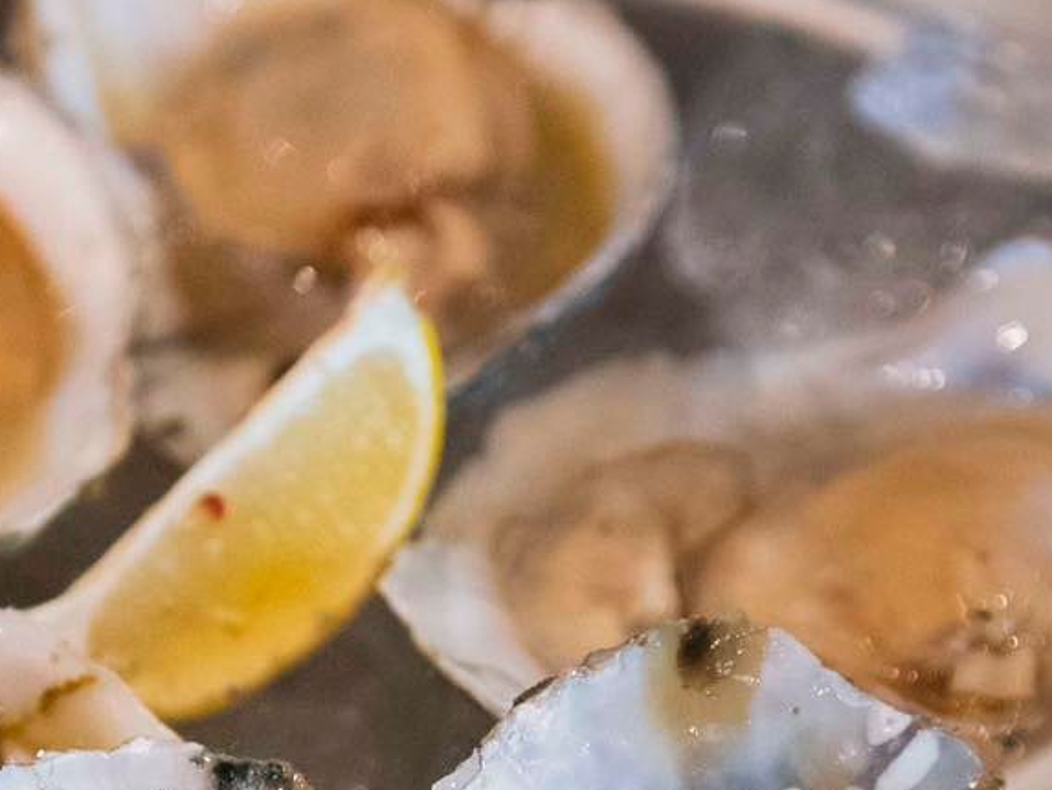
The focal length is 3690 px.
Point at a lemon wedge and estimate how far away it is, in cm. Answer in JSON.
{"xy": [278, 517], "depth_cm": 36.6}
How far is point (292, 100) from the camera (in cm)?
42.9
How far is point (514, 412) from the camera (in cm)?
39.9
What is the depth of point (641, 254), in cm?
41.4
